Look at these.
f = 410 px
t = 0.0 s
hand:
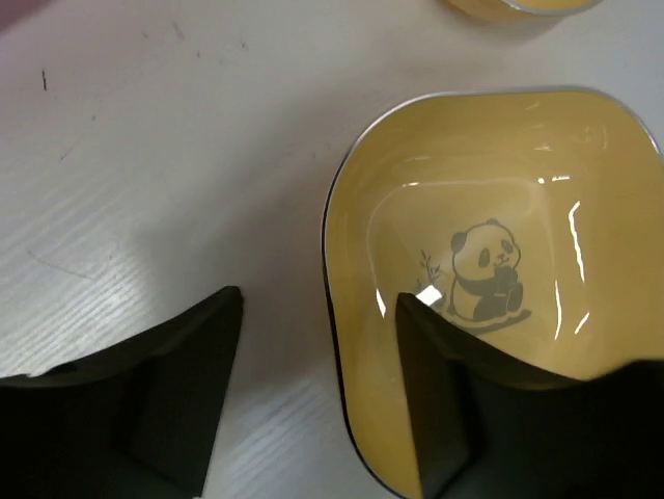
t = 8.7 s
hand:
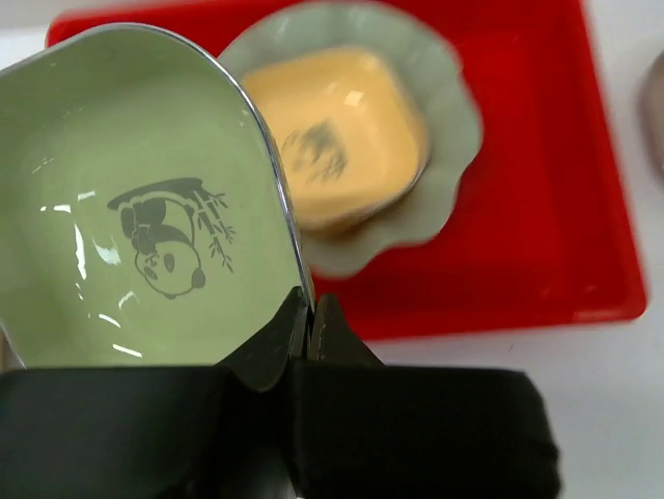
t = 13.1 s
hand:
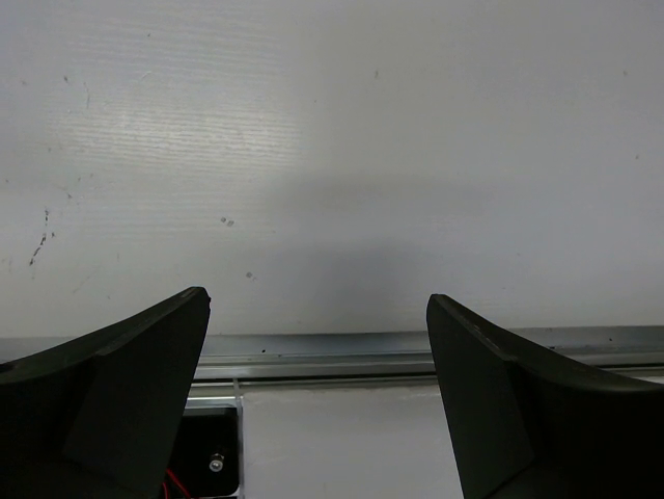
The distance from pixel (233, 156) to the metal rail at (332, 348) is 6.2 inches.
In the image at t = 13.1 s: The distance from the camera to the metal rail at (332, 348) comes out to 12.2 inches.
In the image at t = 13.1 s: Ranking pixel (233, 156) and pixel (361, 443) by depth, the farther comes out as pixel (361, 443).
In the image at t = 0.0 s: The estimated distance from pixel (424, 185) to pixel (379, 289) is 1.8 inches.
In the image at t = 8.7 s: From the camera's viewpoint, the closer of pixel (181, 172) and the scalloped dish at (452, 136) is pixel (181, 172).
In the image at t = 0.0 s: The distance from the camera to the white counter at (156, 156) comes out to 5.5 inches.
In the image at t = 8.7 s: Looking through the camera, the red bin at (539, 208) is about 14.0 inches away.
